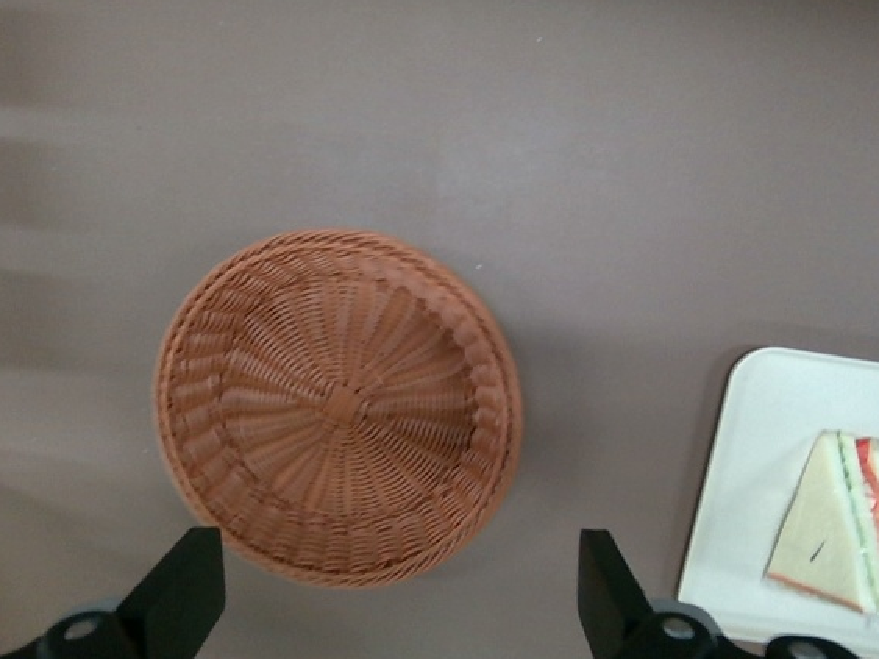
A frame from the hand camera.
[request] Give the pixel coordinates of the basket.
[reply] column 338, row 406
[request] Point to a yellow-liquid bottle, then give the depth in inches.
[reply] I don't see any yellow-liquid bottle in this image.
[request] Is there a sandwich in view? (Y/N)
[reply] Y
